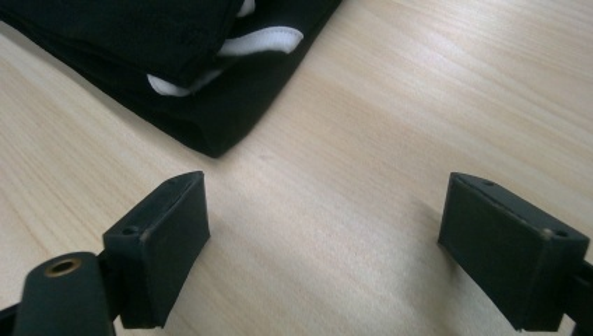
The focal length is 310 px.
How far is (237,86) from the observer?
135 millimetres

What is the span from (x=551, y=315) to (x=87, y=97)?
18.0cm

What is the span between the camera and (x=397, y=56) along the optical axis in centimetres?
15.2

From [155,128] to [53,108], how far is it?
5.0 centimetres

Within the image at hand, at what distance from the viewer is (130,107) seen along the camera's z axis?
0.13 metres

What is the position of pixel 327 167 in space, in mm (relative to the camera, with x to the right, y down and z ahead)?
(13, 0, 123)

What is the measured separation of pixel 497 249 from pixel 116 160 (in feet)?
0.44

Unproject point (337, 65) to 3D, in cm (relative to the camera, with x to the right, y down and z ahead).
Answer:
(2.1, -5.0, 14.9)

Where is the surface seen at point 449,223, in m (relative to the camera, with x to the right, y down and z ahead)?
(0.044, 0.016, 0.087)

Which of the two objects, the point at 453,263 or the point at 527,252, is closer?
the point at 527,252

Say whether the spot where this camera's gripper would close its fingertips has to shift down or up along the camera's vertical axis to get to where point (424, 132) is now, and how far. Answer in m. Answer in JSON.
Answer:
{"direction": "up", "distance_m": 0.022}

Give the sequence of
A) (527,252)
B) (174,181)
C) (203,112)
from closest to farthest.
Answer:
1. (527,252)
2. (174,181)
3. (203,112)

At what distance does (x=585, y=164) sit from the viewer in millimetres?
124

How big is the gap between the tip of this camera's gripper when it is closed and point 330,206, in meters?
0.01

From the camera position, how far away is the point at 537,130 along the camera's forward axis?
131 millimetres

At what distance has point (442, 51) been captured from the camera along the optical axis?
154 mm

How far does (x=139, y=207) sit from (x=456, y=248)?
0.09 meters

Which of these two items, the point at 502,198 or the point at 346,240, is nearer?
the point at 502,198

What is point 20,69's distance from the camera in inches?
5.83

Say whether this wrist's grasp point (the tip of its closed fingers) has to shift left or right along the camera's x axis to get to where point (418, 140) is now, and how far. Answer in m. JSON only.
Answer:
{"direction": "right", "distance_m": 0.044}

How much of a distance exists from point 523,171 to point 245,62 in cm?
12.8

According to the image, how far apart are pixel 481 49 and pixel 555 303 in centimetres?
13.4

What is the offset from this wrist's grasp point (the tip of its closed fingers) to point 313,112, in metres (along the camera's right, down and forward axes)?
(-0.001, -0.031, 0.024)

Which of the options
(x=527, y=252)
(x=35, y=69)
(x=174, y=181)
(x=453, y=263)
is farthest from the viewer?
(x=35, y=69)

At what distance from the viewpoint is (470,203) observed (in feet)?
0.26

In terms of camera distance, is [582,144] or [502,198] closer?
[502,198]

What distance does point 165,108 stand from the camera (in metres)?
0.13
